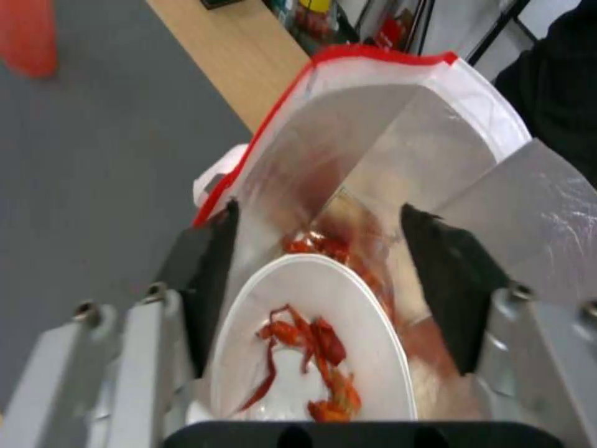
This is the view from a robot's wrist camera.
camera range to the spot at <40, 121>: 37.5 centimeters
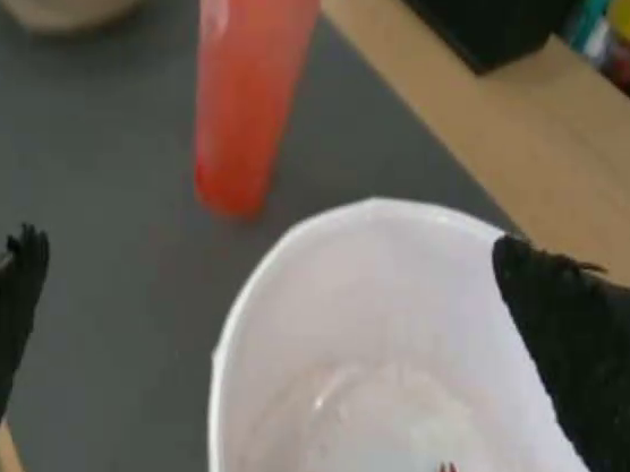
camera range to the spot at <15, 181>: 37.5 centimeters
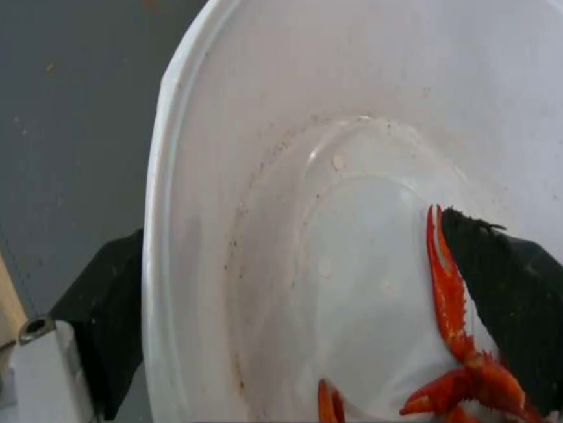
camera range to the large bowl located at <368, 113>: 20.7 centimeters
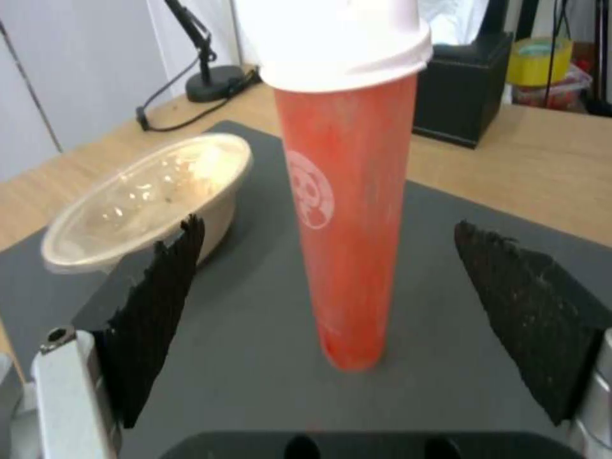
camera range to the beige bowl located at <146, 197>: 35.7 centimeters
